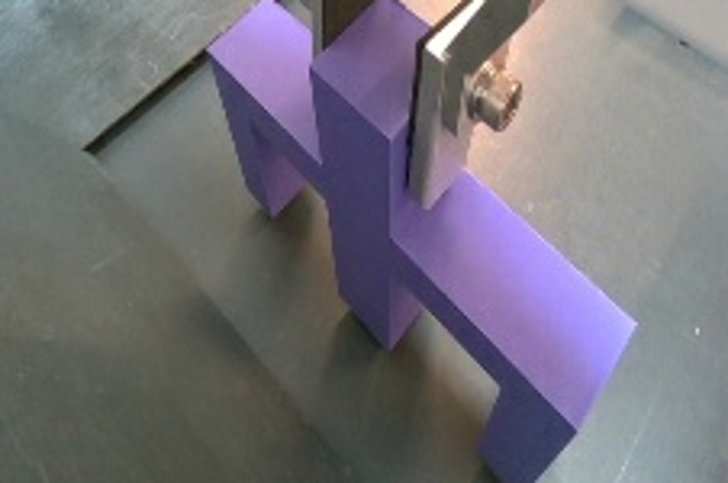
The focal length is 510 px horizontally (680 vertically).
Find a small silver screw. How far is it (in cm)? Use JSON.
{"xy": [494, 98], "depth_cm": 11.7}
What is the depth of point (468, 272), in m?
0.156
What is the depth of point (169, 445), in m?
0.147
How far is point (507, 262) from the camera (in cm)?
15.7
